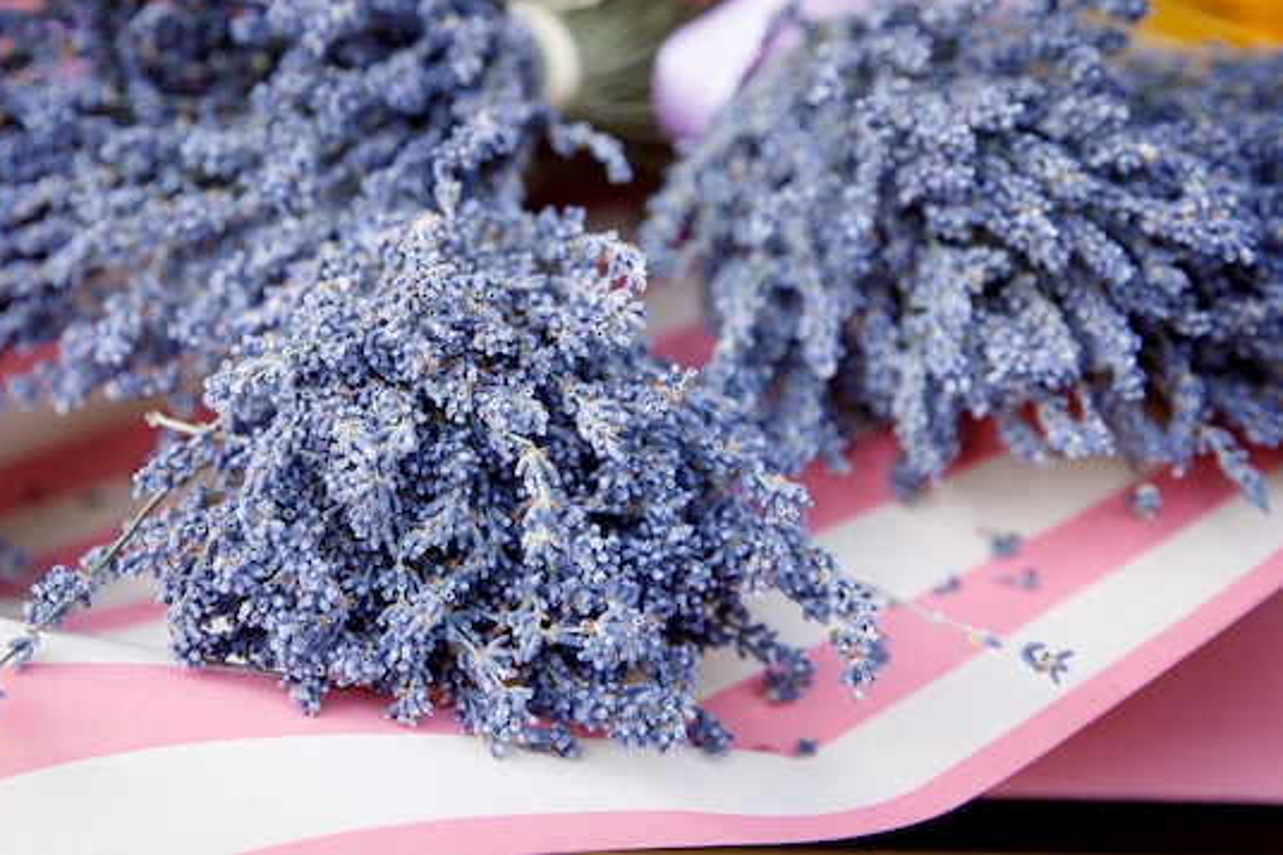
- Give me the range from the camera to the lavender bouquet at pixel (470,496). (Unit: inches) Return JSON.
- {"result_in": 13.1}
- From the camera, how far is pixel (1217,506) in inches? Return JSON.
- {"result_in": 15.5}
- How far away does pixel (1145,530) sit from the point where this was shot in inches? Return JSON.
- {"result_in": 15.5}
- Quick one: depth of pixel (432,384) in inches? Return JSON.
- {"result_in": 12.9}
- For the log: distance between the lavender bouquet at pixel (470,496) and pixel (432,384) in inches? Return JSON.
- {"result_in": 0.8}
